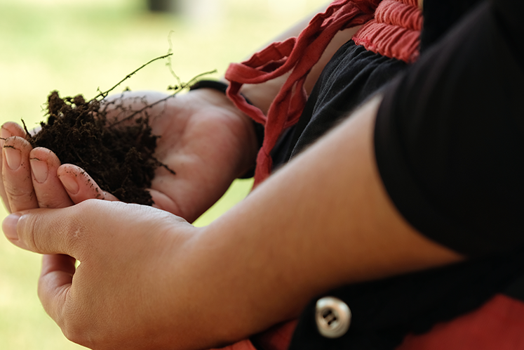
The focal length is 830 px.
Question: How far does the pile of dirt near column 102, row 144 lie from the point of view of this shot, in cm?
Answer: About 52.9 cm.

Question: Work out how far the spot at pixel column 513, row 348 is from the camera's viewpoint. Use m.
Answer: Depth: 0.353 m.

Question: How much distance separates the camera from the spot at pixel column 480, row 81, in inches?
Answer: Close to 12.7 in.

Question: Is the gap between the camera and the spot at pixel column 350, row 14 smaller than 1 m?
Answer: yep

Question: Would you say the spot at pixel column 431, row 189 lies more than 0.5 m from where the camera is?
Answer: nope

